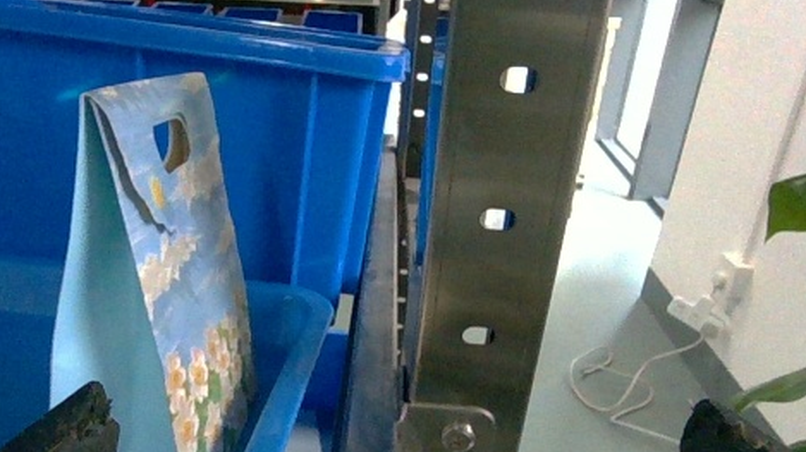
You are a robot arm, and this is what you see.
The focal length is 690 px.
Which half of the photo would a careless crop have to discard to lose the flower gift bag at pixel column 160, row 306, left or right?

left

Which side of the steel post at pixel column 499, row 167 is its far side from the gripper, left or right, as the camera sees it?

right

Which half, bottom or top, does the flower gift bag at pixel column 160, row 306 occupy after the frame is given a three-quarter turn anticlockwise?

top

